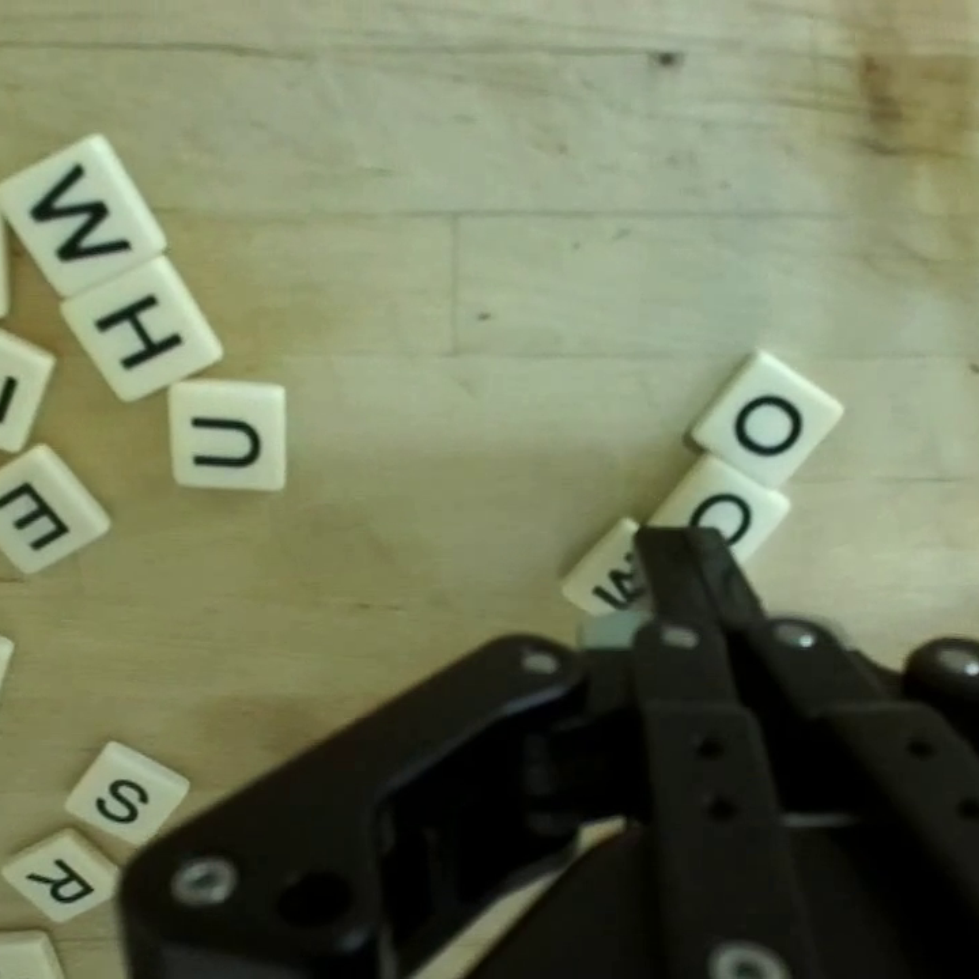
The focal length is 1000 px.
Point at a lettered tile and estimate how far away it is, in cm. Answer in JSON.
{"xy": [71, 201], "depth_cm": 15.0}
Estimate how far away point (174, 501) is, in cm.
17.7
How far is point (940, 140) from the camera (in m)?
0.153
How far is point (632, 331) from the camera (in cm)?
16.5
